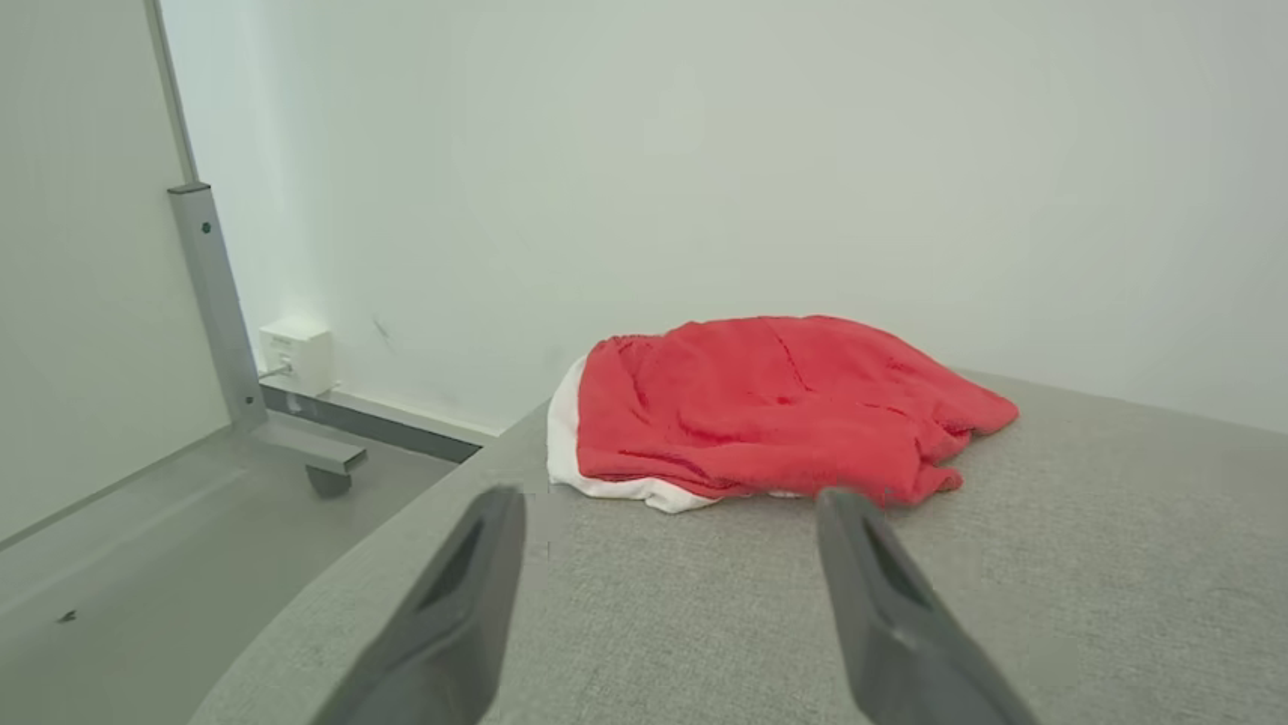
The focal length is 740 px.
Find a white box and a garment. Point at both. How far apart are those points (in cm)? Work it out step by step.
White box: at (295, 354), depth ≈ 103.9 cm
Garment: at (766, 405), depth ≈ 40.8 cm
Offset in the image plane ≈ 57.1 cm
Depth offset = 103.9 − 40.8 = 63.1 cm
Total distance = √(offset in the image plane² + depth offset²) = √(57.1² + 63.1²) = 85.1 cm
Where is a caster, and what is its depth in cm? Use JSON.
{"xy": [321, 458], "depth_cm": 95.0}
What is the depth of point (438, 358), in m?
0.98
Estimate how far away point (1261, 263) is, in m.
0.58
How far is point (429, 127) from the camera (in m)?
0.84
